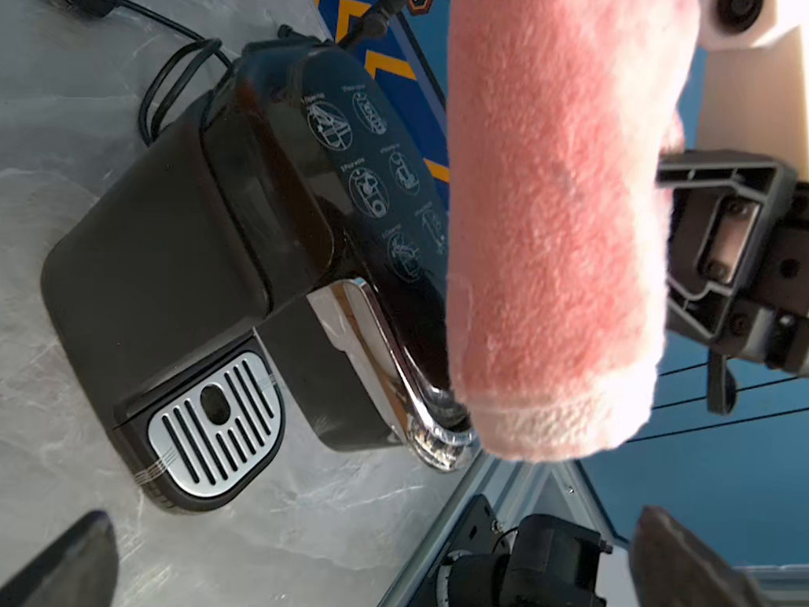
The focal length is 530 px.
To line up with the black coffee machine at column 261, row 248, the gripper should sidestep left.
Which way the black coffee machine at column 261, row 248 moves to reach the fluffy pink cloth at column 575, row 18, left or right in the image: right.
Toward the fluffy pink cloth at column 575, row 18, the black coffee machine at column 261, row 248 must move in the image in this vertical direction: up.
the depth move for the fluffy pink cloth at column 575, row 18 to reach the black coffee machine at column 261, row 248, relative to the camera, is farther
